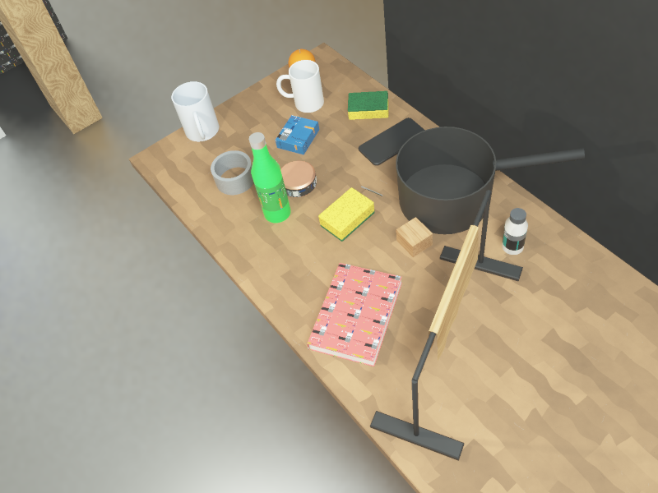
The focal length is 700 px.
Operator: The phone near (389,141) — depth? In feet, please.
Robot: 5.3
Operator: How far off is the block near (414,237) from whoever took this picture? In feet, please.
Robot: 4.6
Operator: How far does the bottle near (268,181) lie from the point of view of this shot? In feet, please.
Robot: 4.6
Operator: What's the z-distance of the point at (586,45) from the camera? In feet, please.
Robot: 4.6
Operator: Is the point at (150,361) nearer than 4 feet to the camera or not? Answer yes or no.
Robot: no
